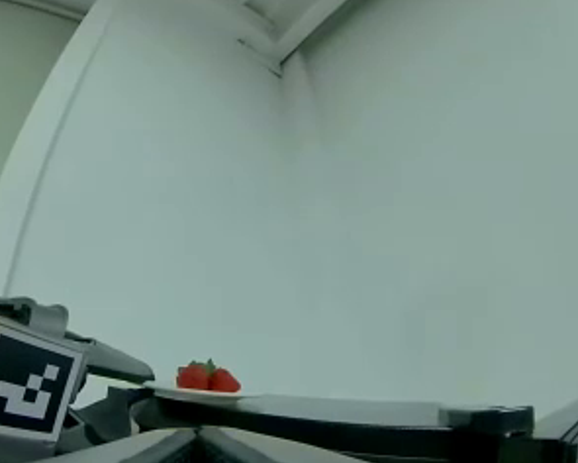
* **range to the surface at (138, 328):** 66.6 centimeters
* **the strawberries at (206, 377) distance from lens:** 27.2 centimeters
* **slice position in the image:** No slice in this image
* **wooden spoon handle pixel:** No wooden spoon handle in this image
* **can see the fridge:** No
